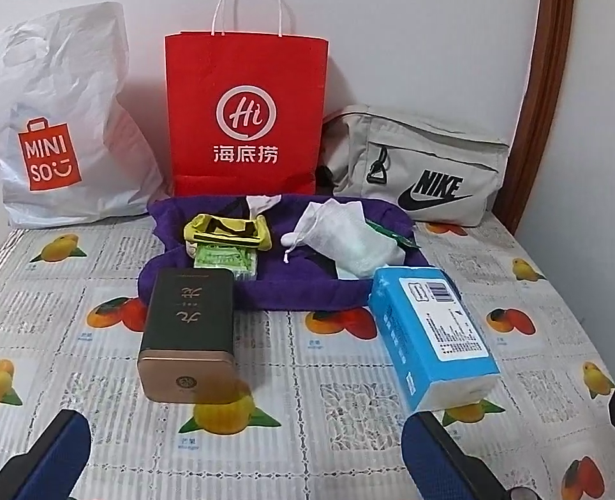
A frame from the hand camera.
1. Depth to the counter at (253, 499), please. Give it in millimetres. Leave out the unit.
255
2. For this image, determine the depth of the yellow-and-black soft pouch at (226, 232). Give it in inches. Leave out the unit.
18.8
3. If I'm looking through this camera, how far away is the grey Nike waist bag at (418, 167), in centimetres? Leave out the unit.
61.6
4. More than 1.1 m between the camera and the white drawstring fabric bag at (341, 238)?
No.
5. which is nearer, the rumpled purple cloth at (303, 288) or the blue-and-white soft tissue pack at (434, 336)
blue-and-white soft tissue pack
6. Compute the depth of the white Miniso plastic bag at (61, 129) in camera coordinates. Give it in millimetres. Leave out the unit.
411
